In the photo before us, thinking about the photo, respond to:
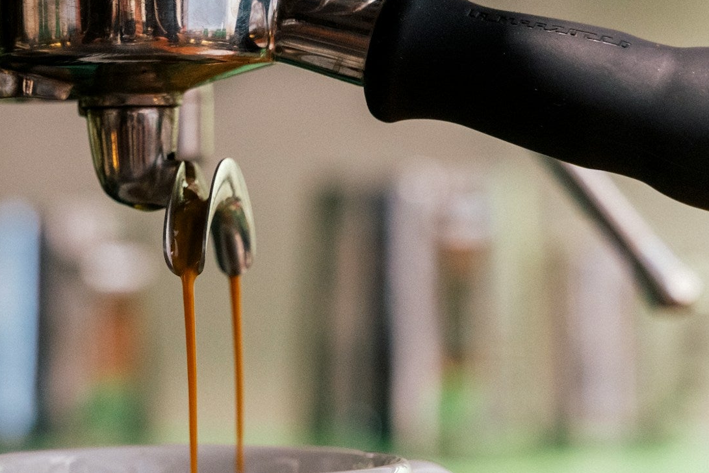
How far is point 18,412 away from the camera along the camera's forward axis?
1.26 meters

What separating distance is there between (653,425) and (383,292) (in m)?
0.26

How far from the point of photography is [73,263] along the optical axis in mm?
1295

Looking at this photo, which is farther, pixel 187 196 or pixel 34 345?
pixel 34 345

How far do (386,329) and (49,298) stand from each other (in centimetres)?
29

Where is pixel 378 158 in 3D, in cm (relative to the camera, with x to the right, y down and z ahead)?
(2, -7, 147)

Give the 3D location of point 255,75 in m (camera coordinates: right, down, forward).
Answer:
(-0.09, -0.15, 1.43)

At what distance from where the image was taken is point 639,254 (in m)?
0.45

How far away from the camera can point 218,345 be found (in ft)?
4.68

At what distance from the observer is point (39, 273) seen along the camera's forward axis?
1284 mm

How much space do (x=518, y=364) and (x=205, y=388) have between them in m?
0.29

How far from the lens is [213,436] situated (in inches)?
52.2

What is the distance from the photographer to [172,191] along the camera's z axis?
1.09 ft

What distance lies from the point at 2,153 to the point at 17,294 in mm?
202

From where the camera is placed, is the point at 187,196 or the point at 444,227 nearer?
the point at 187,196

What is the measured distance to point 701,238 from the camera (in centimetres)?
148

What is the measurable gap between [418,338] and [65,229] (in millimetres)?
315

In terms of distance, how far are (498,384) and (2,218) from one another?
45 centimetres

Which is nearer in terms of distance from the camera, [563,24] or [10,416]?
[563,24]

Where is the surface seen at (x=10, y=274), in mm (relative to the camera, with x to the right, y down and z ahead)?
(-289, 32, 1278)

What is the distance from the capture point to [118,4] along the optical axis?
30cm
